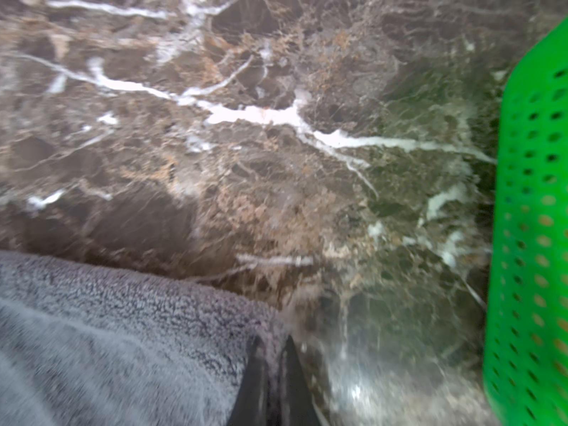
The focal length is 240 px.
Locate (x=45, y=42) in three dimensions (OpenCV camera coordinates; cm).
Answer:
(-15.5, -10.4, 14.6)

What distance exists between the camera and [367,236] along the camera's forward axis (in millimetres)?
144

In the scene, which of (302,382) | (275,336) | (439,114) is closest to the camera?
(302,382)

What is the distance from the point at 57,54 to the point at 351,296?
236 millimetres

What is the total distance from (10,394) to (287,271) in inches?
7.47

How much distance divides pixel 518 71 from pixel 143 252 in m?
0.23

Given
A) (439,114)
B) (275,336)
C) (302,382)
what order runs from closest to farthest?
(302,382)
(275,336)
(439,114)

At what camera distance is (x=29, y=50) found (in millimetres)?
147

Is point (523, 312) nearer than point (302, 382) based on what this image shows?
No

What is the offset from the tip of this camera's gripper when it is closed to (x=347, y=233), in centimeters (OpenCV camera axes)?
(4.4, -3.9, 5.0)

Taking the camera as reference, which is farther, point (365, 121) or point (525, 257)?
point (365, 121)

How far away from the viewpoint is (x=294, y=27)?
139 mm

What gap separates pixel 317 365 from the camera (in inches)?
5.89

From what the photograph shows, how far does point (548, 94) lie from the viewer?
0.332 feet

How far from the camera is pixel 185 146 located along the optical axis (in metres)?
0.15

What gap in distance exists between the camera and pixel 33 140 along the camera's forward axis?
0.15m

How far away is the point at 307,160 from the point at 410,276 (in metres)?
0.09

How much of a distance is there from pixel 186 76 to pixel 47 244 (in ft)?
0.47

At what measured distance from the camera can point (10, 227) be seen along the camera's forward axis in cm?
15.4

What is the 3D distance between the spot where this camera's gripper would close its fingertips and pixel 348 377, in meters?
0.08

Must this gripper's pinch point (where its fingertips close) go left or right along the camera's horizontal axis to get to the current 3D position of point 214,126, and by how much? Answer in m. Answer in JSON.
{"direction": "left", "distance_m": 0.036}

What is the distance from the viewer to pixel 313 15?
0.455 ft

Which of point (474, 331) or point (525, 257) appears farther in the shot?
point (474, 331)

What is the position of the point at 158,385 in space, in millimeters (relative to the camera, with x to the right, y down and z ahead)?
(-67, 86, 124)

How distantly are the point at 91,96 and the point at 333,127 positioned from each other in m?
0.15

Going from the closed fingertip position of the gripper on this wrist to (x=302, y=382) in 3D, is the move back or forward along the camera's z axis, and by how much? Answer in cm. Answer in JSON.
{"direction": "back", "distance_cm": 2.4}

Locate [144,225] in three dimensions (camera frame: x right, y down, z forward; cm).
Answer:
(-9.1, 0.7, 15.0)
